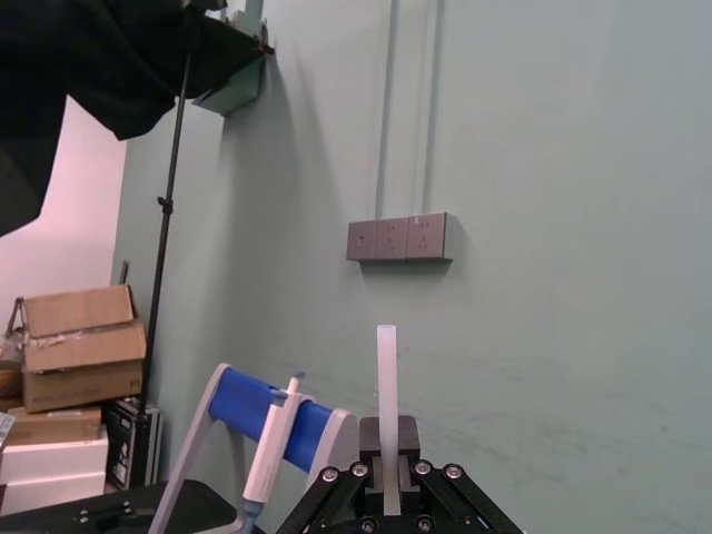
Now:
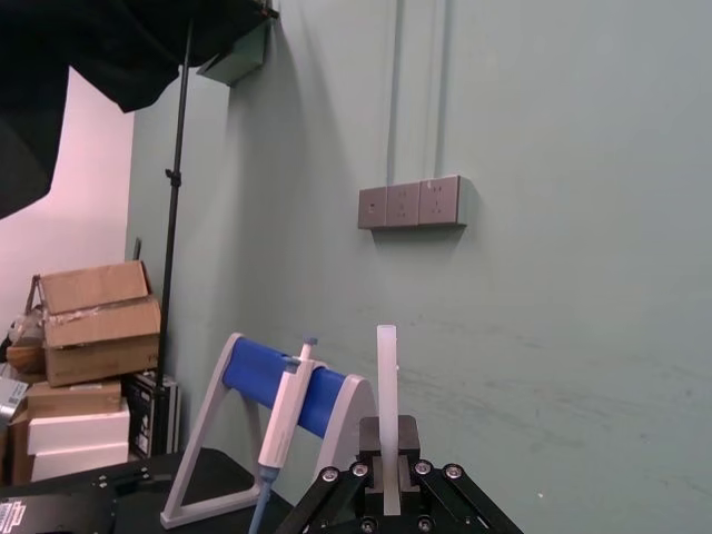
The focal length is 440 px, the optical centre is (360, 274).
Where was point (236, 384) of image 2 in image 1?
[222, 415]
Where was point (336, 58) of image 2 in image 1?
[329, 95]
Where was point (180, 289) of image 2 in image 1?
[166, 314]
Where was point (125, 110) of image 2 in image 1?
[119, 138]
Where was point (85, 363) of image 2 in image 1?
[64, 388]
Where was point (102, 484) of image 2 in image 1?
[83, 519]
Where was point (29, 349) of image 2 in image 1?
[6, 373]
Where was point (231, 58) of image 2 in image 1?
[227, 90]
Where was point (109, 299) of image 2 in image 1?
[93, 323]
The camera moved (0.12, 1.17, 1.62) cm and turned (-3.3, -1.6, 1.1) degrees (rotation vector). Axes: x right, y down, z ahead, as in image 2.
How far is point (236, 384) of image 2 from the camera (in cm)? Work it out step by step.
Match in image 1: (222, 415)
Lens distortion: small
With the camera's turn undone = (222, 415) rotated by (3.3, 1.6, -1.1) degrees = (240, 389)
Parallax in y = 389 − 384 = 5 px, too small to triangulate
Depth by eye ≈ 61.5 cm
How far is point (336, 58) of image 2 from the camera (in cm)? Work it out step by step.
Match in image 1: (329, 95)
Lens distortion: small
With the camera's turn undone = (329, 95) rotated by (3.3, 1.6, -1.1) degrees = (337, 66)
Parallax in y = 66 − 58 = 8 px, too small to triangulate
Depth by eye ≈ 111.4 cm
